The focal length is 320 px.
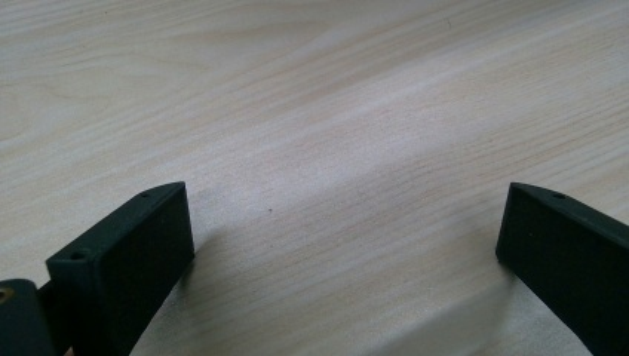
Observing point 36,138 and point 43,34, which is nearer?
point 36,138

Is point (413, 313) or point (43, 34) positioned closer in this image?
point (413, 313)

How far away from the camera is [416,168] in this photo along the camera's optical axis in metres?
0.143

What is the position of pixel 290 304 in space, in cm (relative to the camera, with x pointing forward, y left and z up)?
(11.9, 0.9, -4.7)

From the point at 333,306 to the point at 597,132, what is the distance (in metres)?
0.146

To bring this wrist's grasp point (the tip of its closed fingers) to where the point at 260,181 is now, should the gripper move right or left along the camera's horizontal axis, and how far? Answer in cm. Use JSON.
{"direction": "left", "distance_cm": 3.4}

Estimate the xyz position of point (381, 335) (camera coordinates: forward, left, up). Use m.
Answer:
(0.114, -0.024, -0.056)

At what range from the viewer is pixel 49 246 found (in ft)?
0.434

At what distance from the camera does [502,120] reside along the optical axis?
0.154m

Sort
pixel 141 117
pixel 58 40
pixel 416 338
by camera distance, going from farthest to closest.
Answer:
pixel 58 40, pixel 141 117, pixel 416 338

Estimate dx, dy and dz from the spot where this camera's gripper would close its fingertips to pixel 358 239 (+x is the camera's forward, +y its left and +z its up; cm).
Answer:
(1.6, -0.8, -1.7)

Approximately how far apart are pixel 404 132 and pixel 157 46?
0.146 meters

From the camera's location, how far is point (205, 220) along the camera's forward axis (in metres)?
0.135

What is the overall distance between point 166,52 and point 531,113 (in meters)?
0.195

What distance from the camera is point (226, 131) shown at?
6.12 inches

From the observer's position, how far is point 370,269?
0.408 ft

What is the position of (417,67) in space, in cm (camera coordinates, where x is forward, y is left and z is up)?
(17.2, -5.5, 5.9)

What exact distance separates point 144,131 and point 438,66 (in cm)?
15.5

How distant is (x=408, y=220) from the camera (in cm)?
13.3

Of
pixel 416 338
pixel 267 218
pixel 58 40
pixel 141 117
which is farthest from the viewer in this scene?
pixel 58 40

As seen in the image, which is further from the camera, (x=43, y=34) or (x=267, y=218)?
(x=43, y=34)

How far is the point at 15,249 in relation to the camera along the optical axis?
0.433 feet

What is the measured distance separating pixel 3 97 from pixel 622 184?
0.302 metres

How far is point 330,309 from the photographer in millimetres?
118

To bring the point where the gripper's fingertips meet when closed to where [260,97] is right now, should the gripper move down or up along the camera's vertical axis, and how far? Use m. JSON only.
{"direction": "up", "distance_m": 0.049}

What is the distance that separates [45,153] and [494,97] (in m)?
0.222

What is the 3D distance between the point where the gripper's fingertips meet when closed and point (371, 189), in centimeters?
3.0
